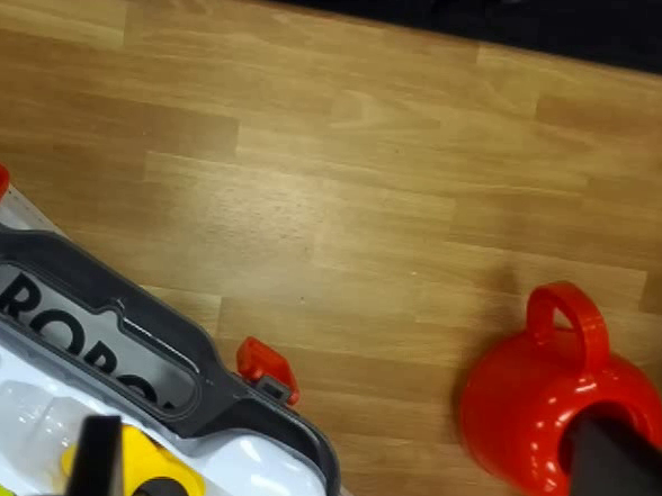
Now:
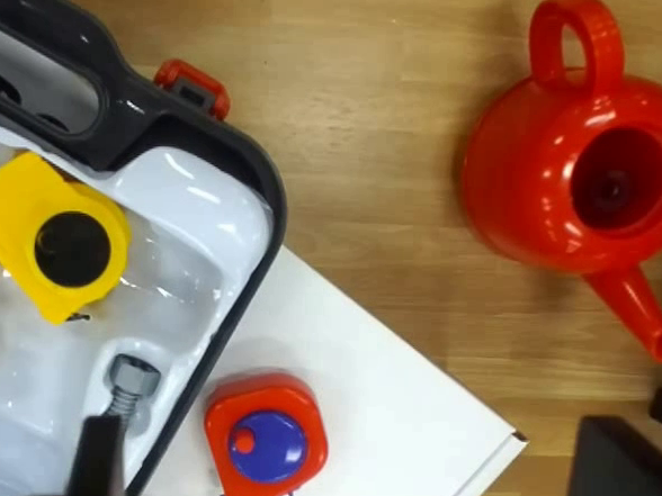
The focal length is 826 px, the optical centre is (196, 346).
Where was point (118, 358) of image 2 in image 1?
out of view
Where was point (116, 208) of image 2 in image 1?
[198, 475]
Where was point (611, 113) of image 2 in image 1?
[594, 385]
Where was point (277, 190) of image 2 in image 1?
[332, 463]
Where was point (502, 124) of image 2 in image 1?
[500, 373]
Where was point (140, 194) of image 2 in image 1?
[221, 468]
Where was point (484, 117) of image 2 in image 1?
[483, 359]
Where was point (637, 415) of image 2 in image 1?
out of view
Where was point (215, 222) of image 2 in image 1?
[281, 494]
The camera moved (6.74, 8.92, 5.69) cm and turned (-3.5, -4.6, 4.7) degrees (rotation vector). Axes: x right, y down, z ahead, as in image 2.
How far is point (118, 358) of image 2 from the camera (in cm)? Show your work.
In image 1: out of view, so can't triangulate
Estimated depth ≈ 33.4 cm
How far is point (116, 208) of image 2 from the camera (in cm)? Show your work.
In image 1: (198, 475)
Lens distortion: small
Without the rotation = (198, 475) rotated by (3.5, 4.6, -4.7) degrees = (273, 421)
Parallax in y = 421 − 208 = 213 px
Pixels from centre = 421 − 346 = 75 px
Depth = (focal length × move down − pixels from centre × move ahead) / parallax = (826 × 8.92 − 75 × 5.69) / 213 = (7367.92 − 426.75) / 213 = 6941.17 / 213 = 32.6 cm
